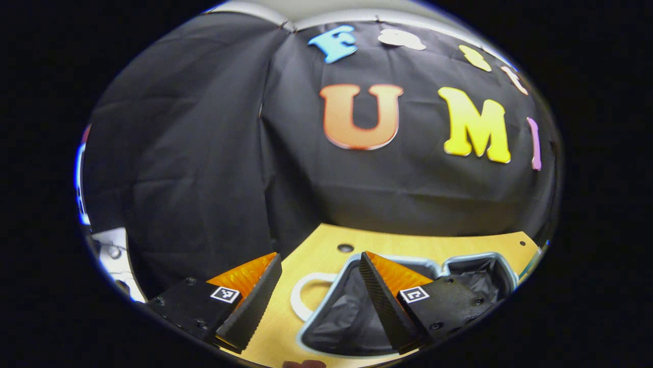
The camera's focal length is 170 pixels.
Would you say the point at (240, 192) is behind the point at (302, 192), depth-wise, from the camera's view?
No
How far into the scene is the point at (326, 302), counting from the camera in cm? Round it.
The camera is separated from the point at (326, 302) by 20 centimetres.
farther from camera: the point at (204, 101) than the point at (274, 197)?
No
the depth at the point at (410, 193) in cm? Round it.
From where the picture was taken, the point at (410, 193) is about 51 centimetres away.
The point at (274, 197) is how far from the point at (302, 192) in cm? Round it.
The distance from the point at (302, 192) to the point at (274, 197) is 12 centimetres.
Estimate, in the real 3D scene, the distance from the point at (204, 101) to the point at (376, 199). (in cm) Round it.
The Euclidean distance from the point at (204, 101) to the point at (376, 199) measures 75 centimetres.
